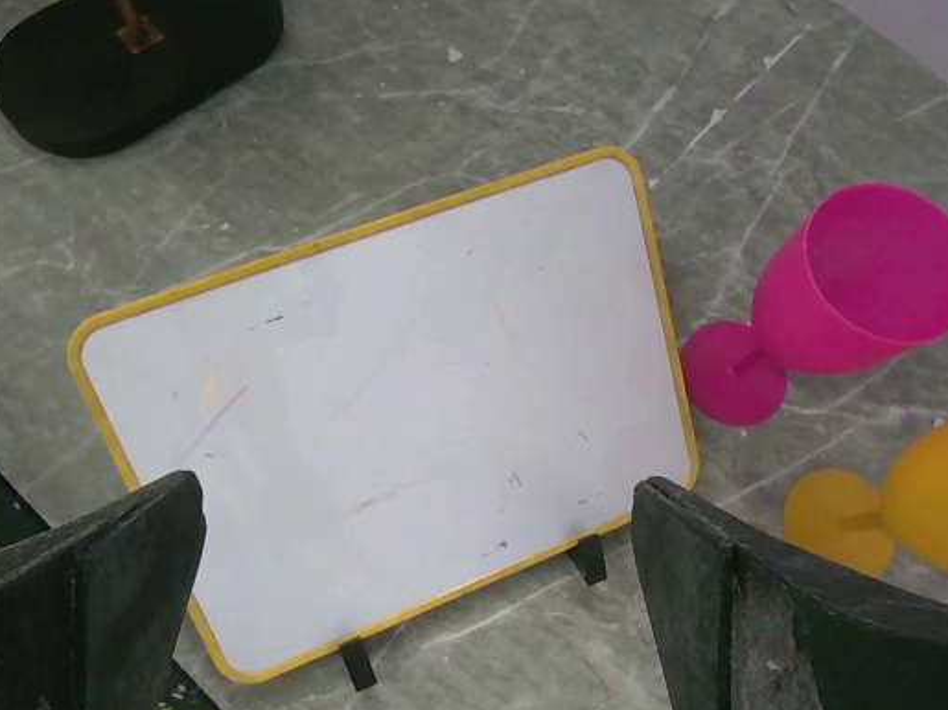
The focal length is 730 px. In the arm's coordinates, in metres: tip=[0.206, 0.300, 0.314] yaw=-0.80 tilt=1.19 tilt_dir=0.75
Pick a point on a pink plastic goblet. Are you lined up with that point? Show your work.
Pink plastic goblet: at (869, 282)
Where the gripper would land if lowered vertically: (418, 576)
Error right in the image ≈ 0.238 m
Error up in the image ≈ 0.147 m
Image right, in the arm's axes = (cos(yaw), sin(yaw)) = (cos(-0.80), sin(-0.80)) = (0.697, -0.717)
Image up, in the arm's axes = (-sin(yaw), cos(yaw)) = (0.717, 0.697)
Move = error right * image right + error up * image up = 0.238 * (0.697, -0.717) + 0.147 * (0.717, 0.697) = (0.271, -0.068) m
New position = tip + move = (0.206, 0.300) + (0.271, -0.068) = (0.477, 0.232) m
Length of the move = sqrt(0.271^2 + (-0.068)^2) = 0.279 m
Lined up (within 0.02 m)? 0.279 >= 0.02, so no
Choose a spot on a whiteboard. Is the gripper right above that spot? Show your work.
Whiteboard: at (433, 396)
Where the gripper would land if lowered vertically: (418, 576)
Error right in the image ≈ 0.006 m
Error up in the image ≈ 0.088 m
Image right, in the arm's axes = (cos(yaw), sin(yaw)) = (cos(-0.80), sin(-0.80)) = (0.697, -0.717)
Image up, in the arm's axes = (-sin(yaw), cos(yaw)) = (0.717, 0.697)
Move = error right * image right + error up * image up = 0.006 * (0.697, -0.717) + 0.088 * (0.717, 0.697) = (0.067, 0.057) m
New position = tip + move = (0.206, 0.300) + (0.067, 0.057) = (0.273, 0.357) m
Length of the move = sqrt(0.067^2 + 0.057^2) = 0.088 m
Lined up (within 0.02 m)? 0.088 >= 0.02, so no
